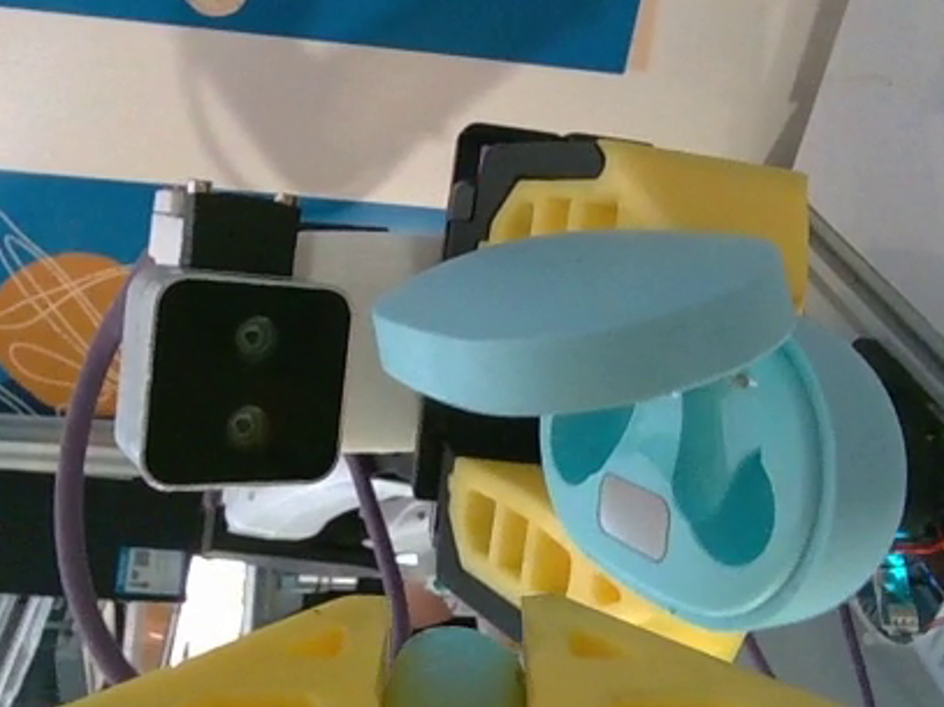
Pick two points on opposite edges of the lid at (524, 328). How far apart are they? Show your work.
Physical size ≈ 4.4 cm
Endpoints: (379, 347), (789, 296)
Size in pixels = sqrt((789 - 379)^2 + (347 - 296)^2) = 413 px
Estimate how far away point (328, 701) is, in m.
0.069
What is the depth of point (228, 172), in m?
0.708
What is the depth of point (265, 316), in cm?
17.8
